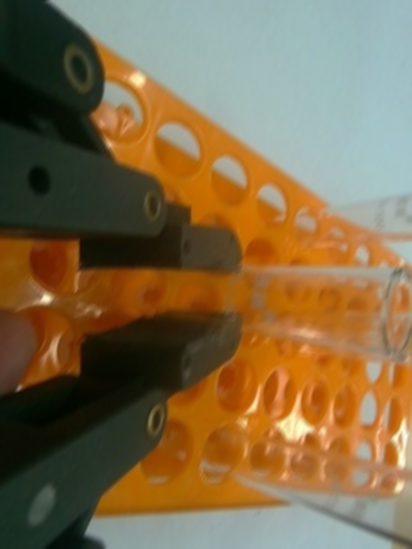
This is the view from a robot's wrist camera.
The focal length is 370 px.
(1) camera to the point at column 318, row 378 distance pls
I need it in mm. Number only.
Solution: 162
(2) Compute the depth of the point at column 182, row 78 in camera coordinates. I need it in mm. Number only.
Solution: 179
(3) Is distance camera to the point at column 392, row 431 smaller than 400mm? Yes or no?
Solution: yes
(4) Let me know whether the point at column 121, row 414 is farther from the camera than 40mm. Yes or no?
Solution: yes
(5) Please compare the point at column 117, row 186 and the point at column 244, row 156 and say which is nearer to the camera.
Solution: point at column 117, row 186
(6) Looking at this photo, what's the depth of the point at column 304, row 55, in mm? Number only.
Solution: 237
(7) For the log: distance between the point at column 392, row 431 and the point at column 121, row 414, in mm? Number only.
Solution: 188
